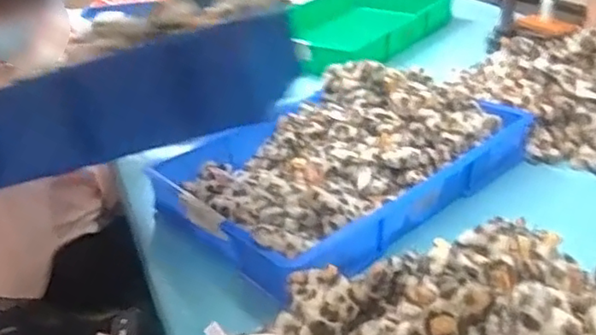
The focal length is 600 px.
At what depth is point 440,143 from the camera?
97.2 cm

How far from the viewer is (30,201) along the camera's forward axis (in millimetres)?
1069

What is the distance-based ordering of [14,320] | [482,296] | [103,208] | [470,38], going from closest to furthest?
1. [482,296]
2. [14,320]
3. [103,208]
4. [470,38]

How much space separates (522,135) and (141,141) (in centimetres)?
66.6

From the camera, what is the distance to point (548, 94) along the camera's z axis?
1132 millimetres

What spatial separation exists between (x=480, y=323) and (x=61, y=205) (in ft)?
2.747

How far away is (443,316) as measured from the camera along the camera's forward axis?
21.82 inches

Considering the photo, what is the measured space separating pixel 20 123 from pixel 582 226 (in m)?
0.852

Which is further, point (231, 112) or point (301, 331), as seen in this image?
point (231, 112)

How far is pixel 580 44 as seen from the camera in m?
1.219

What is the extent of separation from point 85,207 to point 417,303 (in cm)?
78.4

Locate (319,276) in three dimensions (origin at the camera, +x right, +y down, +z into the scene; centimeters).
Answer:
(2.4, 12.3, 68.7)

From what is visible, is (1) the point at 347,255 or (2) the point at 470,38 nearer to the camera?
(1) the point at 347,255

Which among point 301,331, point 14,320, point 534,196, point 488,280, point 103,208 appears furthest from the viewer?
point 103,208

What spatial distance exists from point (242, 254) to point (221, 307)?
0.254 feet

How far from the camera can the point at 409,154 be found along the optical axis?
0.961m

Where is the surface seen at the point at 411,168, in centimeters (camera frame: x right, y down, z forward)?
(17.9, 0.2, 95.6)

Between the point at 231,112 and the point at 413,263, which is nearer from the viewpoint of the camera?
the point at 413,263

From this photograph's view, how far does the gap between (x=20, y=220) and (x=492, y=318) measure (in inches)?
34.93

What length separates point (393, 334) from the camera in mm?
604

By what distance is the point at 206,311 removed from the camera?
0.829 metres

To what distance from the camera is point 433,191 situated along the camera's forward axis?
2.970 ft

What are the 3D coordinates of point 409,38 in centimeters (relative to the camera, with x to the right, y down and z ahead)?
(31.1, -36.0, 168.1)
